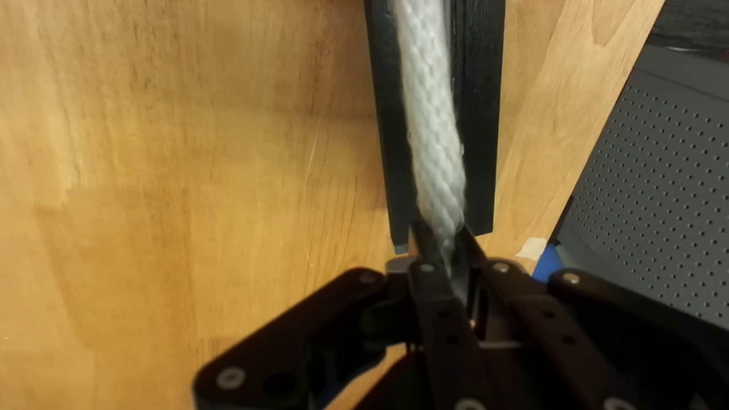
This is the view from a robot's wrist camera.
<question>How far into the scene is the surface at (311, 208), counting from the camera? Give it in centimetres.</question>
<answer>around 31.4 centimeters</answer>
<question>Is the surface at (89, 57) more than 10 centimeters from where the picture was taken? (yes/no)</question>
<answer>yes</answer>
<question>How long would a straight line from the surface at (199, 270) to the surface at (577, 249) be? Give it in centimetres.</question>
<answer>around 100.3 centimeters</answer>
<question>Range to the surface at (577, 249)? Give it in centimetres.</question>
<answer>around 107.2 centimeters</answer>
<question>What depth would a depth sensor at the camera report for the surface at (336, 172)? Give it in centimetres.</question>
<answer>around 30.2 centimeters</answer>
